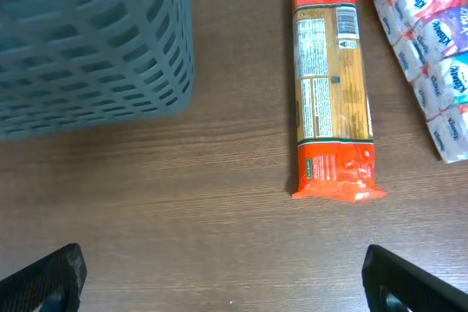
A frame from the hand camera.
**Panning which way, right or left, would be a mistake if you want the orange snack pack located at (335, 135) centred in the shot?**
left

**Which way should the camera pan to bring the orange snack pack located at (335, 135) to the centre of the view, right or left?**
right

